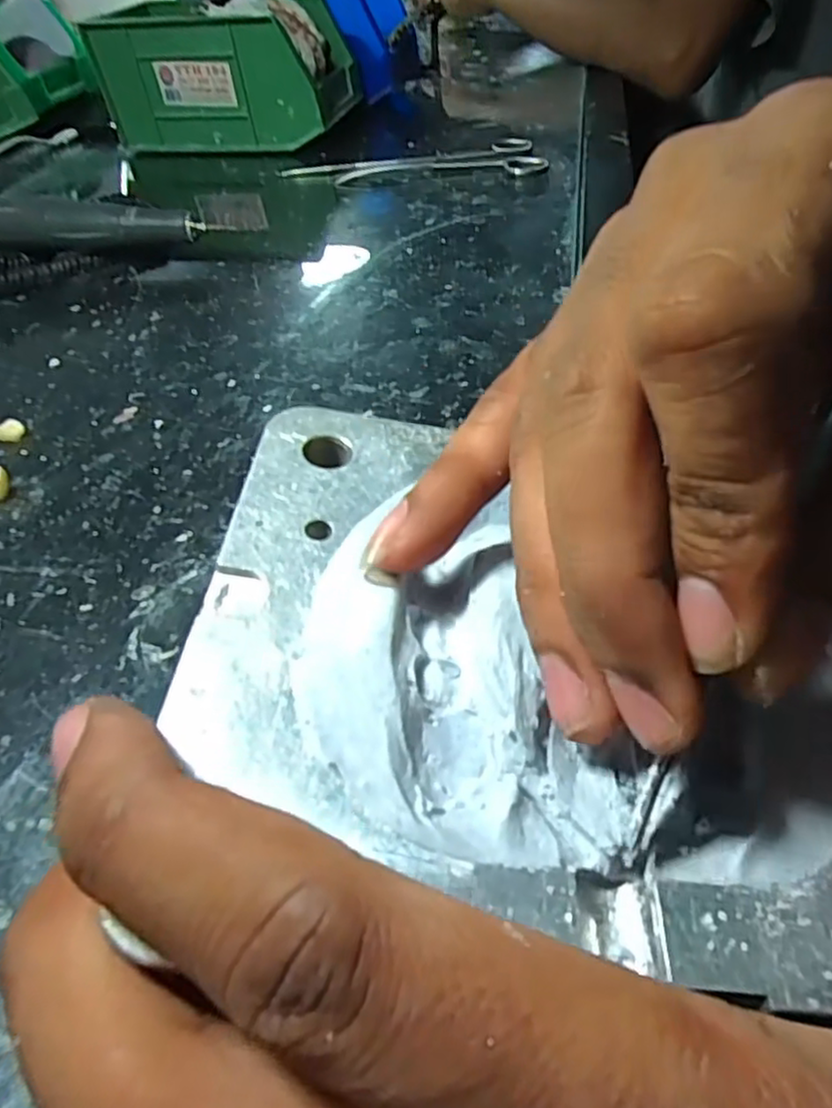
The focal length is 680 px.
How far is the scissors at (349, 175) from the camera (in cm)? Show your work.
Edges: (280, 173), (547, 159)
Real size across the view ≈ 17.9 cm
Size in pixels = √((547 − 280)² + (173 − 159)²) = 267 px
Distance from the camera = focal length × real size ÷ size in pixels = 680 × 17.9 ÷ 267 = 45.6 cm
